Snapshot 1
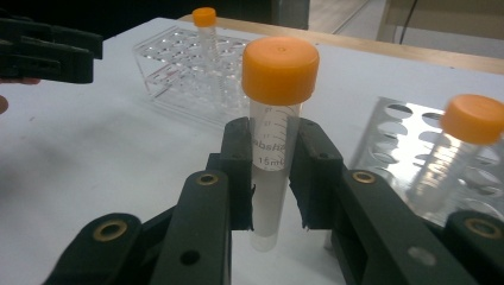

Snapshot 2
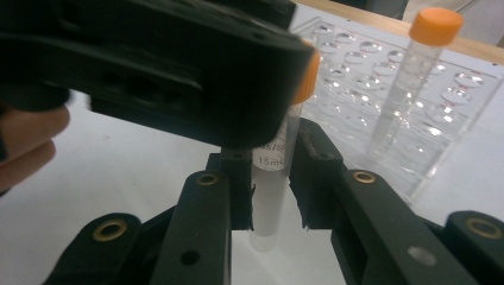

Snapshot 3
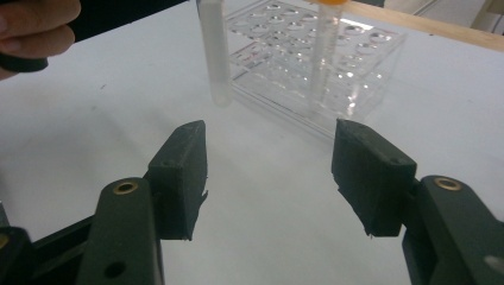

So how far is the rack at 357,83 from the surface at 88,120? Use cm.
27.1
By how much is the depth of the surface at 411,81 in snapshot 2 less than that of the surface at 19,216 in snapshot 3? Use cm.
5.6
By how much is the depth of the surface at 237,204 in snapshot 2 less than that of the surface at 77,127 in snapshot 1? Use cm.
23.1
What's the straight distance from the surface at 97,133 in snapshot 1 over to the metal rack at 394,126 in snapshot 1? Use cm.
31.3
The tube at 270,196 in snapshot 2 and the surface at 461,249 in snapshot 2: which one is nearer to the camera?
surface at 461,249 in snapshot 2
